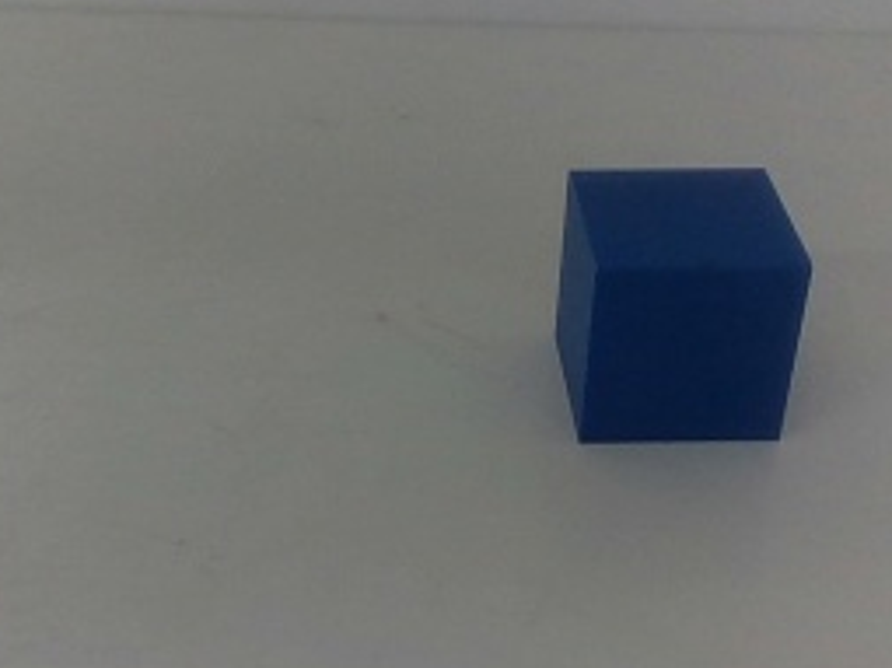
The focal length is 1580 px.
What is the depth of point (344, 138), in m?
0.540
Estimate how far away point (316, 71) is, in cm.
58.5
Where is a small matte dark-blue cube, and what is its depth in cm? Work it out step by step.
Location: (687, 267)
Edges: (683, 173), (683, 438)
Span in pixels = 438 - 173 = 265 px
Real span: about 6.8 cm
Depth = focal length * real span / span in pixels = 1580 * 6.8 / 265 = 40.5 cm
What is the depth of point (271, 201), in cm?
50.2
